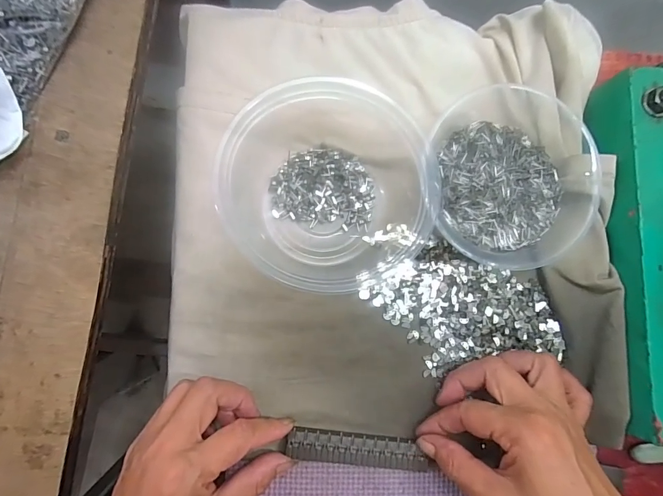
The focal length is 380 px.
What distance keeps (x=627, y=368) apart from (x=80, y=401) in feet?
1.17

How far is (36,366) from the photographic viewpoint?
0.740 ft

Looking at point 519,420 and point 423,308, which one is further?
point 423,308

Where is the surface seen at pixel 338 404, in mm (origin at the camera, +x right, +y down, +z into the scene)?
(5, 111, 269)

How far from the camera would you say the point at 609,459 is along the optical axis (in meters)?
0.29

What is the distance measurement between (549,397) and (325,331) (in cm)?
15.0

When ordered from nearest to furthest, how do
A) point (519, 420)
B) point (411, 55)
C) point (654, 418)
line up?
point (519, 420) → point (654, 418) → point (411, 55)

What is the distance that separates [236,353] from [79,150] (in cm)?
16.5

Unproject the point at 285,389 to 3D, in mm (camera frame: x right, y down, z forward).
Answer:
(-32, 99, 266)

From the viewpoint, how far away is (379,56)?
0.31 meters

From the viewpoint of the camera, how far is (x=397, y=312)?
10.89 inches

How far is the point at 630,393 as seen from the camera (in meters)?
0.26

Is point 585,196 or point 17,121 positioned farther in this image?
point 585,196

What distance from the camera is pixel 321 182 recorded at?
282 mm

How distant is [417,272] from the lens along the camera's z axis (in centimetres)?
28.1

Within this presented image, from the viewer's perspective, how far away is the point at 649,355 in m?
0.25

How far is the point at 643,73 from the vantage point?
0.879ft

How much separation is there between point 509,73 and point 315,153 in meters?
0.17

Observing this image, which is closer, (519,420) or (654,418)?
(519,420)

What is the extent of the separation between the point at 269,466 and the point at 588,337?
23.9 centimetres

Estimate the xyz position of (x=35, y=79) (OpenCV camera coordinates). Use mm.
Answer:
(-181, -104, 234)

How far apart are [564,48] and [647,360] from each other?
232 mm

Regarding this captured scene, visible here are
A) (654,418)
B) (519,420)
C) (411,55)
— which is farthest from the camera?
(411,55)
